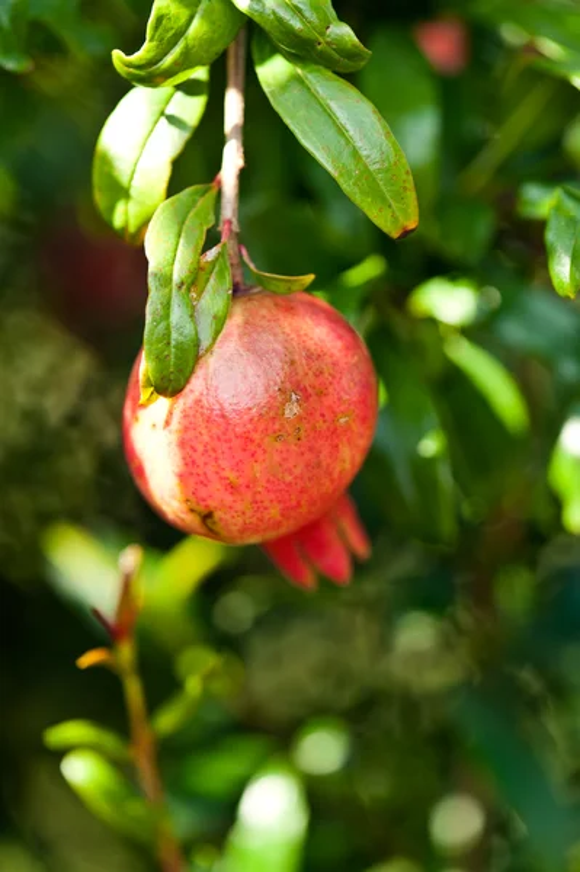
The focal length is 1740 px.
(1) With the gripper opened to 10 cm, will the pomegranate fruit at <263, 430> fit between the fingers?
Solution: yes
